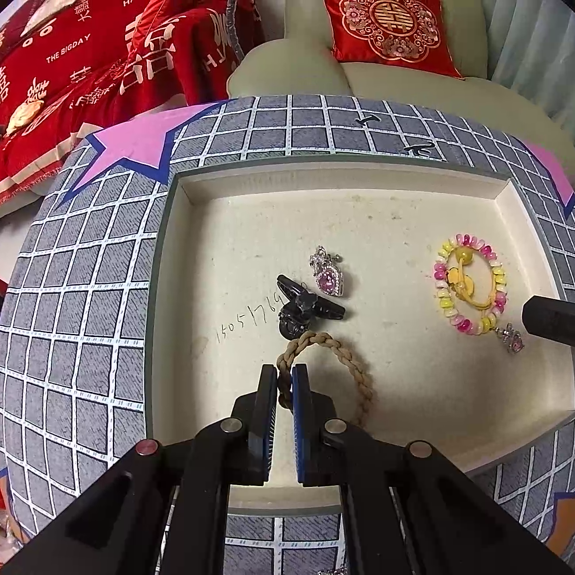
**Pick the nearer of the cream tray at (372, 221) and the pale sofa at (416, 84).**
the cream tray

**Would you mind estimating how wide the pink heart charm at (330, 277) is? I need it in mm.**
17 mm

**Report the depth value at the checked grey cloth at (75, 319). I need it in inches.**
6.8 in

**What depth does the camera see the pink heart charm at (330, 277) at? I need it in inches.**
6.3 in

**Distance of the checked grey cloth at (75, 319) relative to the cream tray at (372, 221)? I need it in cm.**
24.2 cm

